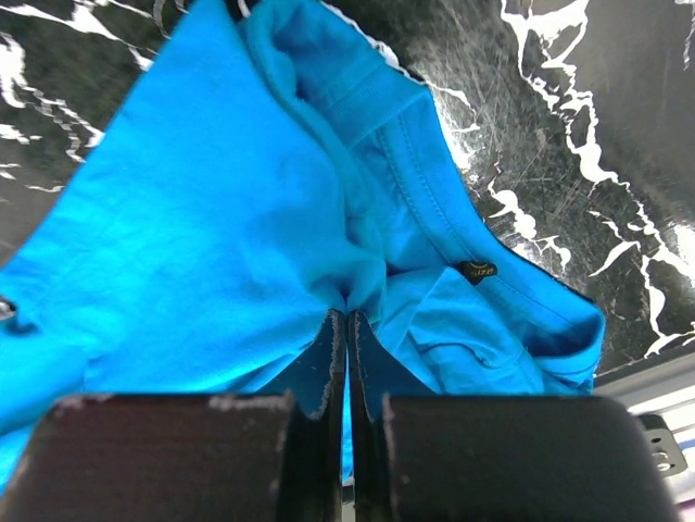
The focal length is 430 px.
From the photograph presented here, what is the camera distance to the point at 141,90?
0.144m

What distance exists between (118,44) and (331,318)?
0.114 meters

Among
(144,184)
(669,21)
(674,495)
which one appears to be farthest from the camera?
(674,495)

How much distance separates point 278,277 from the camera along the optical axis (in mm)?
169

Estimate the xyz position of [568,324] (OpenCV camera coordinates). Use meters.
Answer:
(0.101, 0.028, 0.198)

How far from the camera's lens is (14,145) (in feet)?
0.526

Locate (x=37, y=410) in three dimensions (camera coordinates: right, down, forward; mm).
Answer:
(-168, 77, 224)

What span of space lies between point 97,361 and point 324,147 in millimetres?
162

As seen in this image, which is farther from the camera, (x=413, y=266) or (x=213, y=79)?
(x=413, y=266)

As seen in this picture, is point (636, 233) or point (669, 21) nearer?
point (669, 21)

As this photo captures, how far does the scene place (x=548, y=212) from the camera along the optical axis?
0.576 ft

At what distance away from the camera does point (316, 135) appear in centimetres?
14.5

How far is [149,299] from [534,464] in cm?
19.1

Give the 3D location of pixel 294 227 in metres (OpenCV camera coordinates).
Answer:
(-0.021, -0.014, 0.158)

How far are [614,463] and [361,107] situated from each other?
0.135 m

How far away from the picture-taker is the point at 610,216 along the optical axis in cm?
17.6

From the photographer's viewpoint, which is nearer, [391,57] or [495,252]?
[391,57]

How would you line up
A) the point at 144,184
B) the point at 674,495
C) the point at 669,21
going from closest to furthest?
the point at 669,21
the point at 144,184
the point at 674,495

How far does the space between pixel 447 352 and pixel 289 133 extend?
0.391 ft

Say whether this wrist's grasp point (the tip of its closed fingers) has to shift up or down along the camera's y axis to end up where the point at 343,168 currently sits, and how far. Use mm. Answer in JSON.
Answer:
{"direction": "up", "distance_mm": 54}

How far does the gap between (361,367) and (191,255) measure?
0.363 feet

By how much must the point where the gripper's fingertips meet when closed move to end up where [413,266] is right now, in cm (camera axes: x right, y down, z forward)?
(2.8, -1.9, 3.0)

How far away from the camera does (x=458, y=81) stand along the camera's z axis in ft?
0.474

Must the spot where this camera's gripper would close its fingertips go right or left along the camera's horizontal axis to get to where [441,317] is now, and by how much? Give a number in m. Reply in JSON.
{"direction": "right", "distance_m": 0.041}

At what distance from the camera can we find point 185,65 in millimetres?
137

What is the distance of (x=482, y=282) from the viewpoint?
0.187 metres

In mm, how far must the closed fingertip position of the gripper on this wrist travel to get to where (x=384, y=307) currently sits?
29
